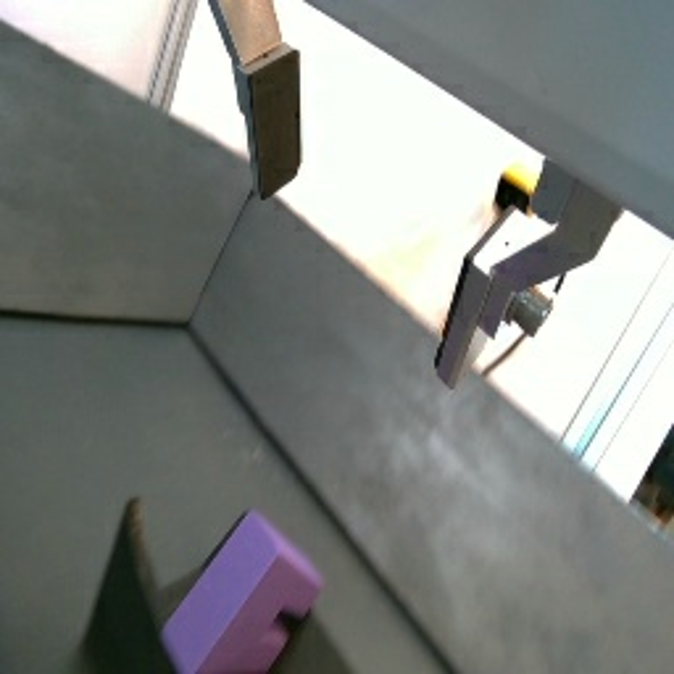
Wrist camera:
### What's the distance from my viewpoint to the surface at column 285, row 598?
approx. 8.3 inches

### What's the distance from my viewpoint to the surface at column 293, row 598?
approx. 8.7 inches

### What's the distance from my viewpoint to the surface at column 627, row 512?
approx. 15.0 inches

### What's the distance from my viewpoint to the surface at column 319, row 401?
approx. 17.8 inches

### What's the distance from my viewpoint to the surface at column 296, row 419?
approx. 17.4 inches

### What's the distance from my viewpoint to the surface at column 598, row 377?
approx. 17.9 inches

